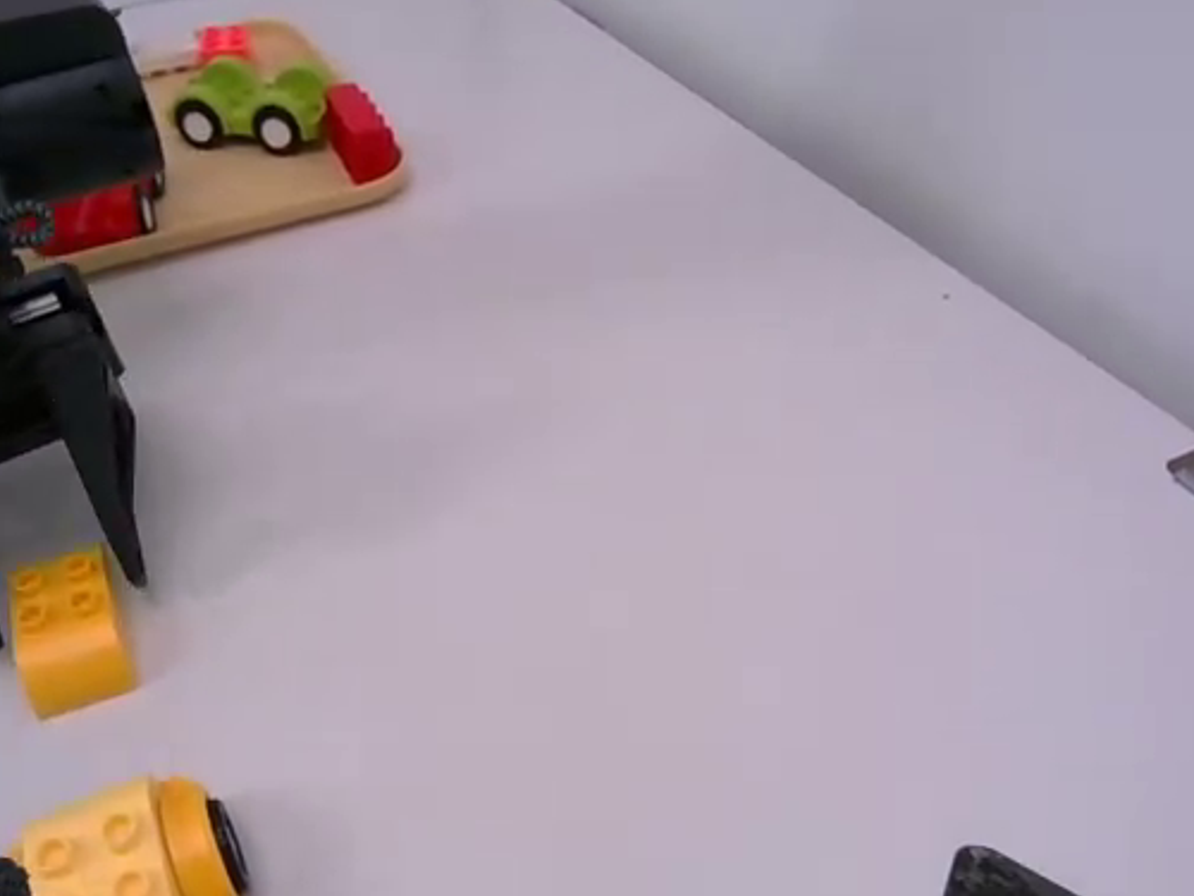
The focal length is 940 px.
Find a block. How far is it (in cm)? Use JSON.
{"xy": [75, 660], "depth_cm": 29.1}
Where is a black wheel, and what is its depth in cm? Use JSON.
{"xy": [275, 127], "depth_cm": 52.8}
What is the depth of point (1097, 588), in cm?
31.8
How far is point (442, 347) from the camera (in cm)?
41.8
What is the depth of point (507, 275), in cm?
45.4
